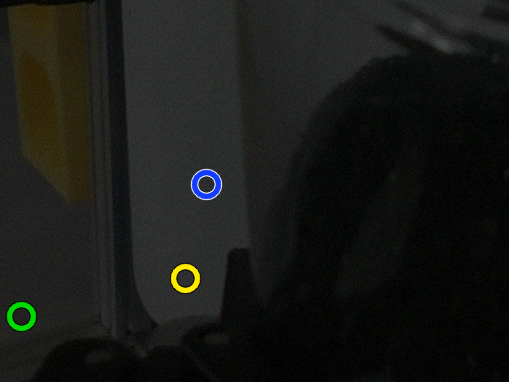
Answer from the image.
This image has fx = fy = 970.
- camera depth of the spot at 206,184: 25 inches
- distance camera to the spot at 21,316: 43 inches
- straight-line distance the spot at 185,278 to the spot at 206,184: 4 inches
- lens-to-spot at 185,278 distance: 28 inches
